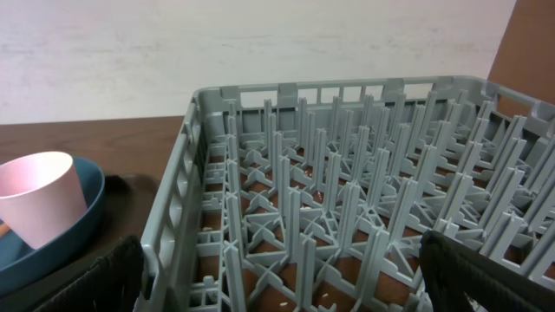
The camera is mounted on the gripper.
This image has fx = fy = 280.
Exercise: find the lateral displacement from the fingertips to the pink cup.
0.211m to the left.
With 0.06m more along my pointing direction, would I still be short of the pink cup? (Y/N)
Y.
